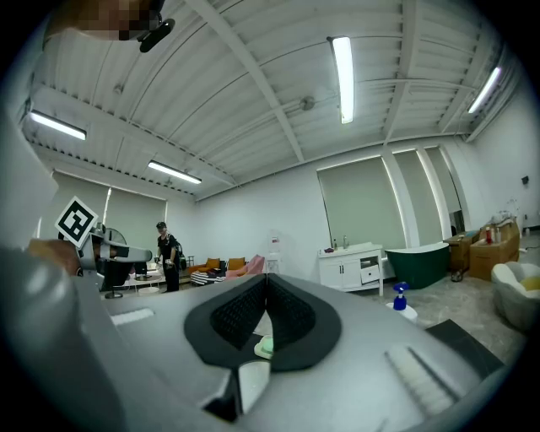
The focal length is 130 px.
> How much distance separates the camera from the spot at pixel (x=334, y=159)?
238 centimetres
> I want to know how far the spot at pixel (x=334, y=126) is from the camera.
176 centimetres
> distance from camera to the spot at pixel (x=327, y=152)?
221 centimetres
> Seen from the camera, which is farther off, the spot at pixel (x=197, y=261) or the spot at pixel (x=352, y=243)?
the spot at pixel (x=197, y=261)
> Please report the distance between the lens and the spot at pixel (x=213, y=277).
242 centimetres
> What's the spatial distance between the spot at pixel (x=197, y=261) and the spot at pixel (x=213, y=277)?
153 centimetres
